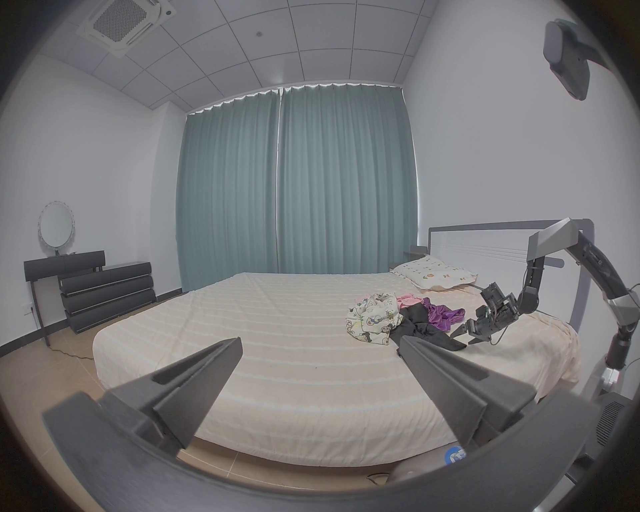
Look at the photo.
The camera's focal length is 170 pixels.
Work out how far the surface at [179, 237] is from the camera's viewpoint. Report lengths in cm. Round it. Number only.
214
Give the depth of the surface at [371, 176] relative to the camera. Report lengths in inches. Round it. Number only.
74
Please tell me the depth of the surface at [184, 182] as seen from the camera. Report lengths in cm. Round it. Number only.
203
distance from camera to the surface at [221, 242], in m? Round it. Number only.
2.11
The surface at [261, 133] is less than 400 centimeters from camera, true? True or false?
true
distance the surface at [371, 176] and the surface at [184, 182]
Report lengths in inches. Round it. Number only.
103
